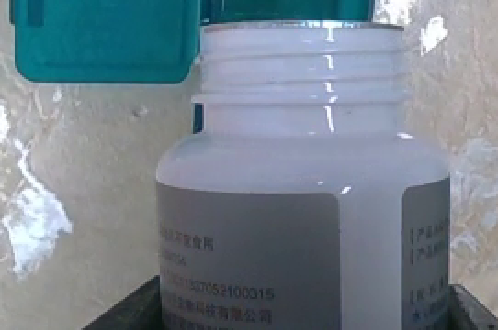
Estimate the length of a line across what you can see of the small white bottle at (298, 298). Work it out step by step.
Physical size ≈ 4.6 cm
Endpoints: (162, 298), (447, 298)
Size in pixels = 447 − 162 = 285 px
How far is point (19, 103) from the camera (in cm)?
17.8
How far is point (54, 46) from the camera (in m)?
0.140
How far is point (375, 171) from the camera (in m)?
0.105
